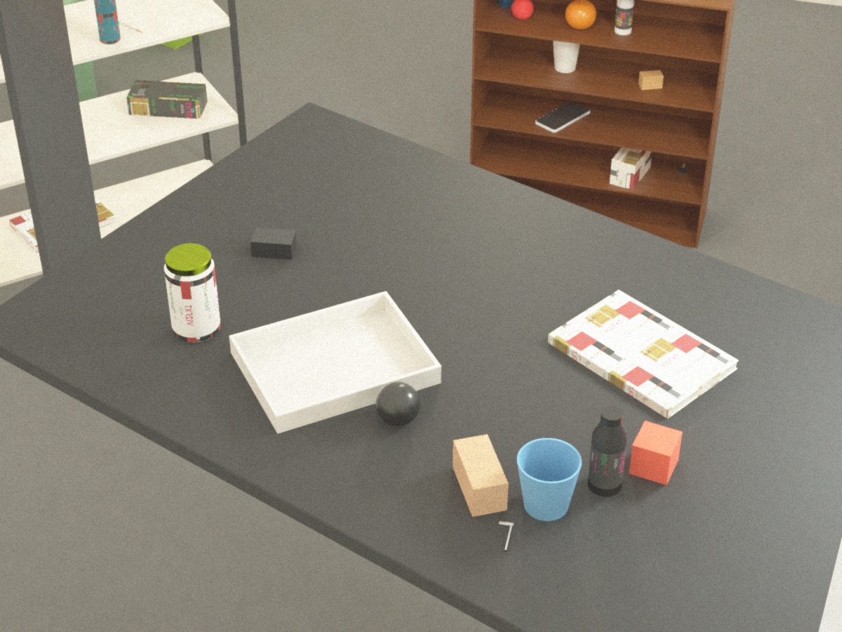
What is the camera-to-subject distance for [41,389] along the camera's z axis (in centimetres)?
369.8

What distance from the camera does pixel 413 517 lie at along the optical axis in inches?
84.16

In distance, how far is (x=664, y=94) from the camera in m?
3.945

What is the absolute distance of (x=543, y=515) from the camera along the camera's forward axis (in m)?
2.122

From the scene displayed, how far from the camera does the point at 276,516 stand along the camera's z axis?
3.363m

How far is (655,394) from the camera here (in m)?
2.315

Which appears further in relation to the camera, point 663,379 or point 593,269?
point 593,269

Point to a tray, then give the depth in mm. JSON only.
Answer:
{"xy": [332, 360], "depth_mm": 2400}

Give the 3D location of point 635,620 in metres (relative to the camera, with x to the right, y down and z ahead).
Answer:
(0.281, 0.398, 1.992)

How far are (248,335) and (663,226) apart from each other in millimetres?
2065

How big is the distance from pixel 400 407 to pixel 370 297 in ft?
0.955

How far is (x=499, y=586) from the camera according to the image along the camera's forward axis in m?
2.038

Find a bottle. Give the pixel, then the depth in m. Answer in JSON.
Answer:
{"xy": [607, 453], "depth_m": 2.117}

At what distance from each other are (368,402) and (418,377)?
0.286ft

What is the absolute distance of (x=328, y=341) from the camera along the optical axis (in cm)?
243.7

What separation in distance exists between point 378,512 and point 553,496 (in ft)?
0.821

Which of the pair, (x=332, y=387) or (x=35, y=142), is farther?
(x=35, y=142)

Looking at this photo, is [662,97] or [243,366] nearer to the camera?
[243,366]

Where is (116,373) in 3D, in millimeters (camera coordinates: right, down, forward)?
(-477, 91, 2380)
